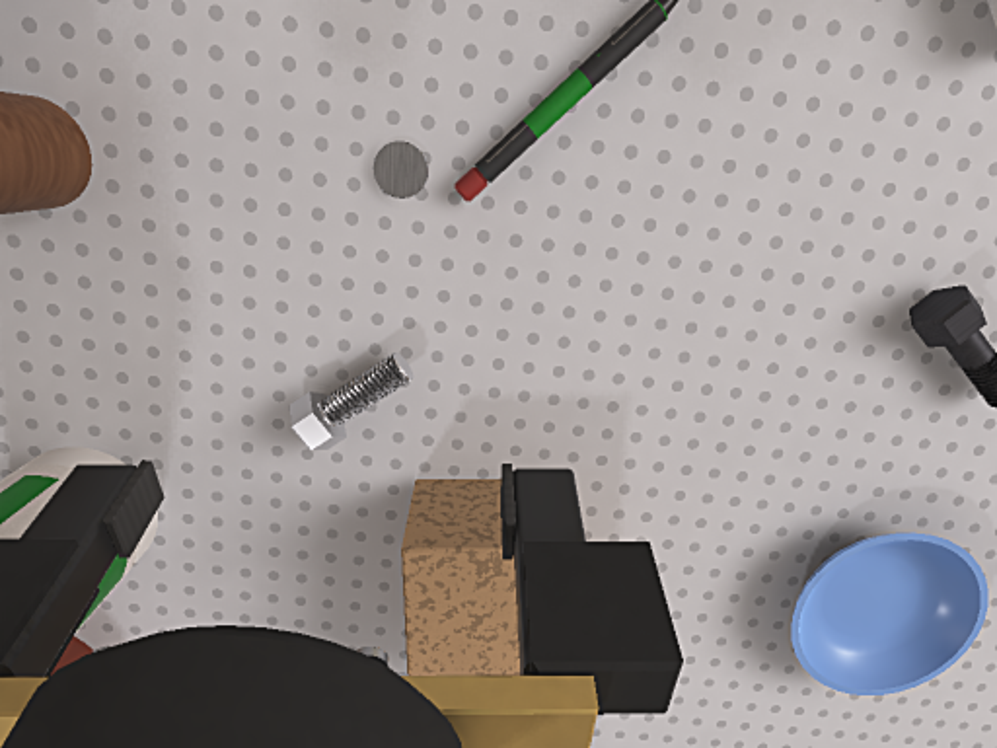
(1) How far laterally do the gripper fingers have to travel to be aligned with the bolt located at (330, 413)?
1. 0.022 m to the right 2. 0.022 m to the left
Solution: 2. 0.022 m to the left
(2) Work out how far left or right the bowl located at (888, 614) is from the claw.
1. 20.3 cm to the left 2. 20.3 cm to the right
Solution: 2. 20.3 cm to the right
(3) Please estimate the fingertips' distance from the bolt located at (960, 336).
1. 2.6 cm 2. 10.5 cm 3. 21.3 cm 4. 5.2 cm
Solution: 3. 21.3 cm
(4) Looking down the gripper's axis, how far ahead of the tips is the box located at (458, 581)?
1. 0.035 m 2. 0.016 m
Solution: 1. 0.035 m
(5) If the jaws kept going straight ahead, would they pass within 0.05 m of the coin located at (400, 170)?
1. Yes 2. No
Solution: 1. Yes
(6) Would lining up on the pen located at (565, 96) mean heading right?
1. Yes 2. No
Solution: 1. Yes
